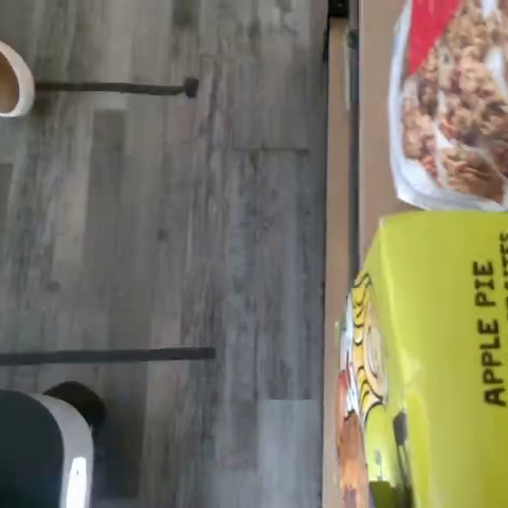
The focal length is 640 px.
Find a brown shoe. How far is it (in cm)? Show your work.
Location: (2, 78)
Edges: (4, 43), (4, 115)
Size in pixels = 115 − 43 = 72 px
Actual size ≈ 11.4 cm
Depth = focal length × actual size ÷ size in pixels = 640 × 11.4 ÷ 72 = 101.3 cm
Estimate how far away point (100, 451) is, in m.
0.965
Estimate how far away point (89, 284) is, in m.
1.031
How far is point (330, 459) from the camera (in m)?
0.902
